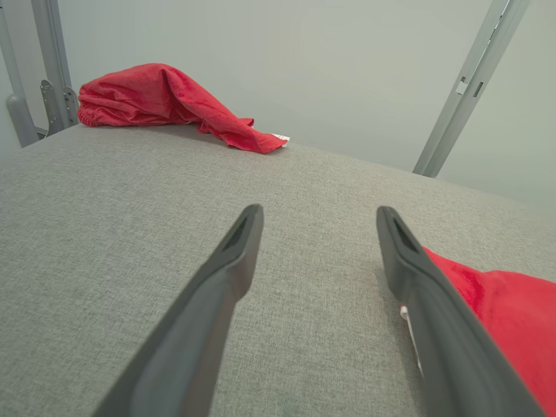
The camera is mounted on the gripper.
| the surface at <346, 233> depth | 277 millimetres |
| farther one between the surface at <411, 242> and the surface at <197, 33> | The surface at <197, 33> |
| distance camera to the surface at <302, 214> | 291 millimetres |
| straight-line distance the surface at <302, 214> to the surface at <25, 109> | 767 millimetres |
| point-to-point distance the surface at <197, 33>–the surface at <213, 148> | 437 millimetres |
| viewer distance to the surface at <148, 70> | 340 millimetres |
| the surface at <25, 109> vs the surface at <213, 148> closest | The surface at <213, 148> |
